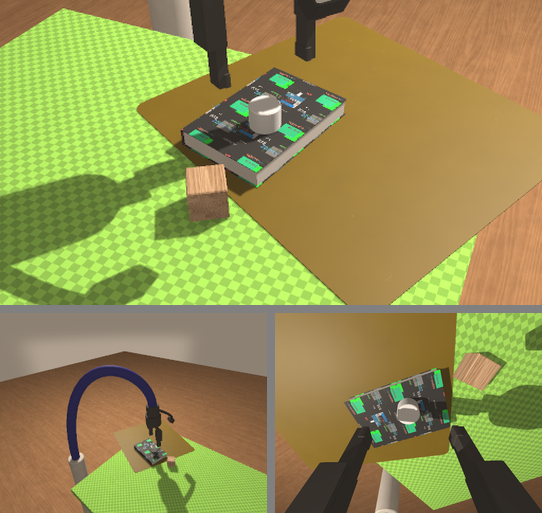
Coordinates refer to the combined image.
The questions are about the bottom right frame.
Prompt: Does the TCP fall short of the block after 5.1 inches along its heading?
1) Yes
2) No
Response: 2)

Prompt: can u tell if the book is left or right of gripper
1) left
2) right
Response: 1)

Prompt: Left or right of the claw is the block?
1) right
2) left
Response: 1)

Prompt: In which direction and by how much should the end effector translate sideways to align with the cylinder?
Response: left: 0.1 inches

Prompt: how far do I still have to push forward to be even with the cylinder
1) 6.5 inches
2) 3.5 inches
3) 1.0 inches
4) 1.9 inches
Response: 4)

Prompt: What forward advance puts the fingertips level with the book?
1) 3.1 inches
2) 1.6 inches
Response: 1)

